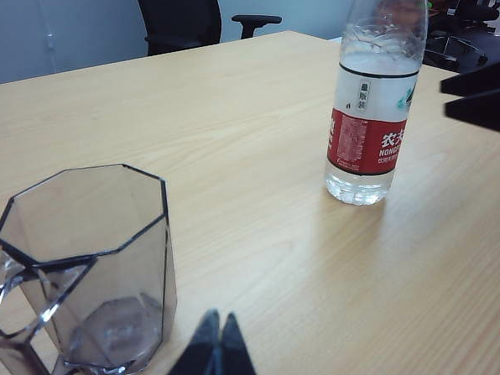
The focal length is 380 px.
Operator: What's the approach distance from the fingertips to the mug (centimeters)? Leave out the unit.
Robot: 5.5
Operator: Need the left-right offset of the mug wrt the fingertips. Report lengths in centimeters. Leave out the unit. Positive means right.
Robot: -6.3
